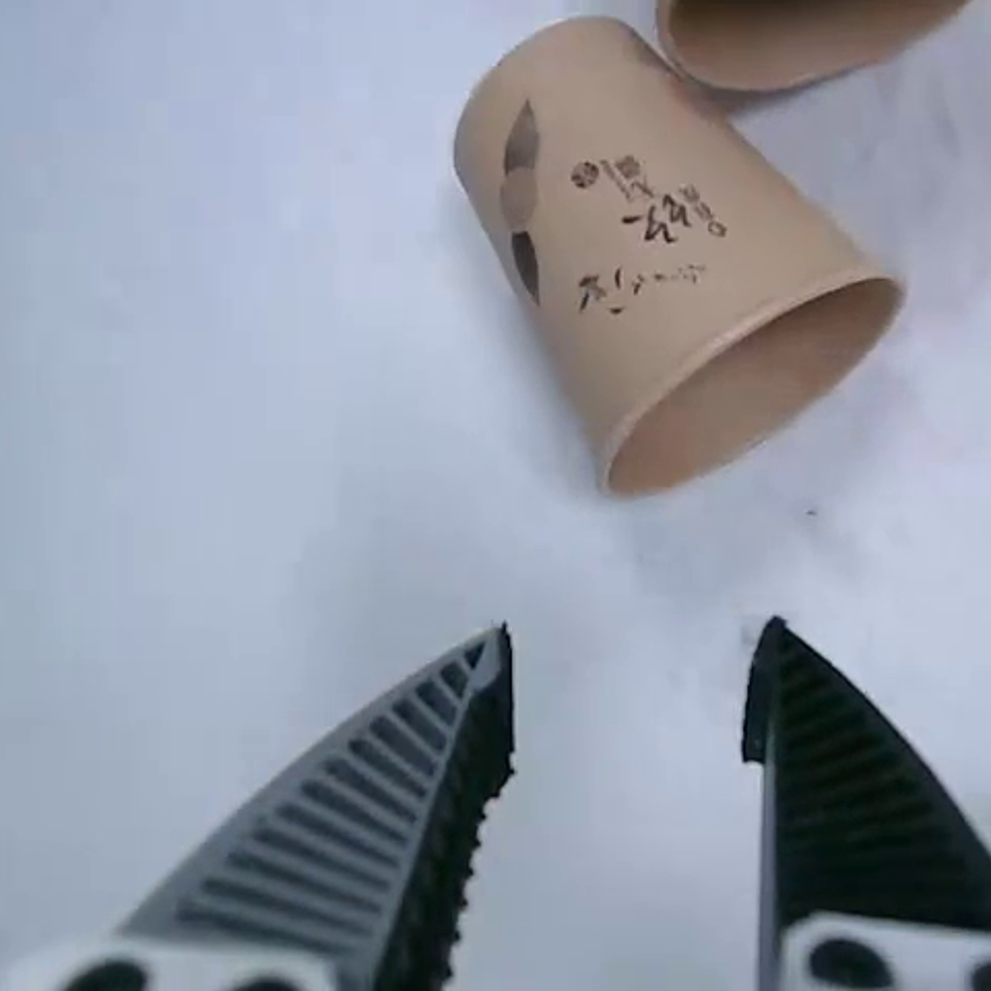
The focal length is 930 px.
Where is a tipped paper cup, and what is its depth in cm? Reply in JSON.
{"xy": [672, 261], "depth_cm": 17.0}
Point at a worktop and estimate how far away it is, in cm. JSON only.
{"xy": [155, 413], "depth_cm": 34.4}
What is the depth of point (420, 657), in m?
0.296
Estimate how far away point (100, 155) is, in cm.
34.3
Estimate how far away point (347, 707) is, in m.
0.314
